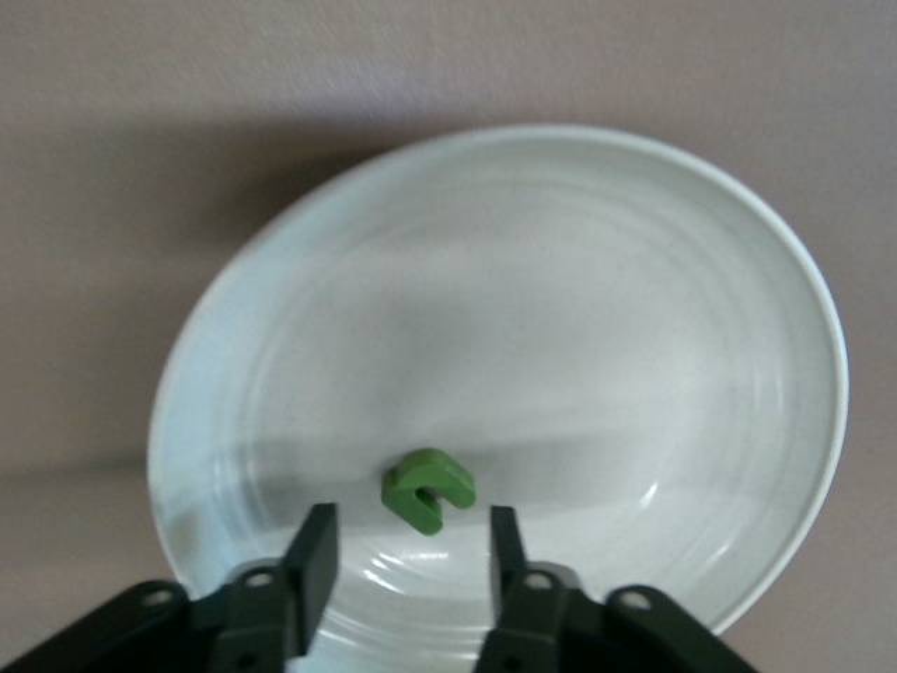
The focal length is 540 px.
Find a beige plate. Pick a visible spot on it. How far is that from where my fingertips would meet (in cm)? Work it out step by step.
Where the fingertips would meet: pixel (416, 536), depth ≈ 16.4 cm
Beige plate: pixel (729, 351), depth ≈ 16.7 cm
Forward = object depth − fingertip depth = 16.7 − 16.4 = 0.3 cm
Right of the fingertips ≈ 9.7 cm
Down from the fingertips ≈ -5.6 cm
Distance = √(forward² + right² + down²) = √(0.3² + 9.7² + (-5.6)²) = 11.2 cm
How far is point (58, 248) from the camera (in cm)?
14.2
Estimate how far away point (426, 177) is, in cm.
12.8
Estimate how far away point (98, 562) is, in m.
0.180
